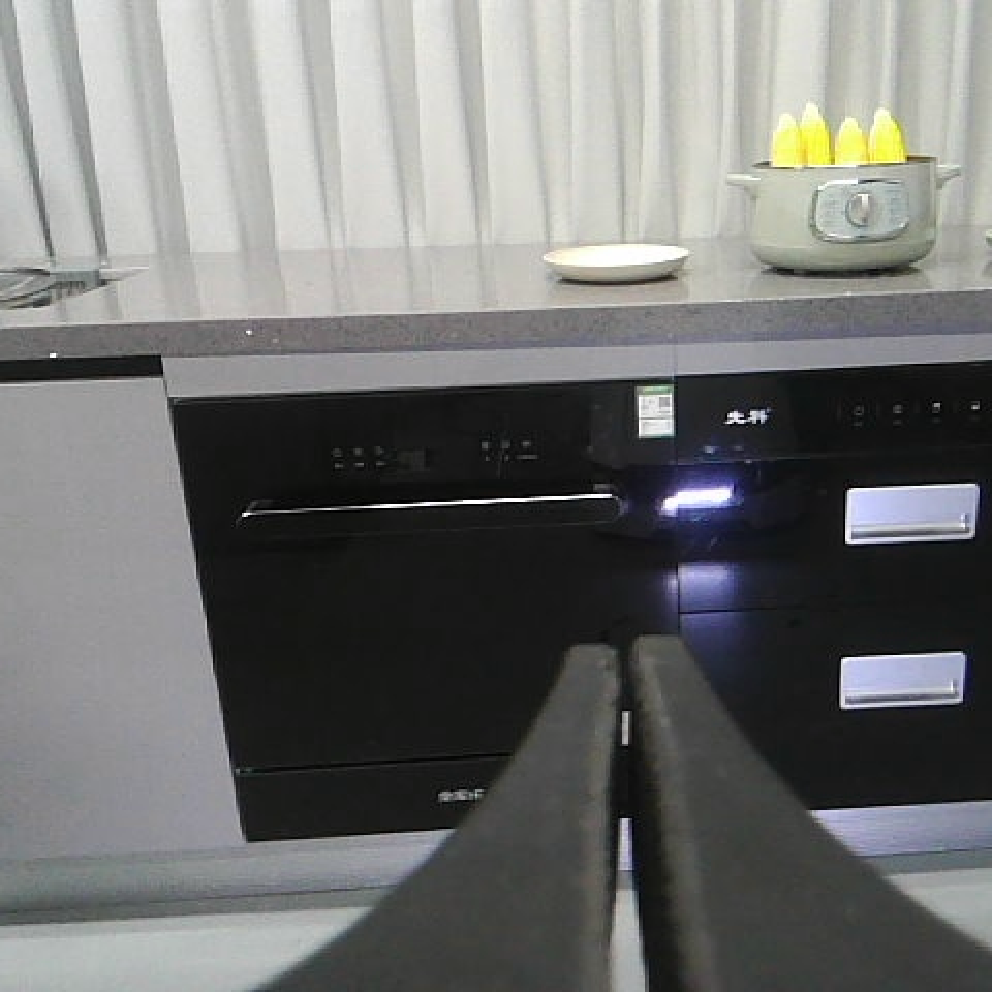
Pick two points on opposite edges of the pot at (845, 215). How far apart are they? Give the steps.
Physical span ≈ 12.2 cm
Opposite edges: (843, 169), (848, 270)
Span in pixels = √((848 - 843)² + (270 - 169)²) = 101 px
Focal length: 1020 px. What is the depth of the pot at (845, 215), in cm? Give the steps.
Distance from the camera = focal length · physical span / span in pixels = 1020 · 12.2 / 101 = 123.2 cm
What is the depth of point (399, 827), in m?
1.394
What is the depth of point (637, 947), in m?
1.343
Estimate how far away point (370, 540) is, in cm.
124.9
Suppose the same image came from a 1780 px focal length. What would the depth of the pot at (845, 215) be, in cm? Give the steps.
Distance from the camera = focal length · physical span / span in pixels = 1780 · 12.2 / 101 = 215.0 cm
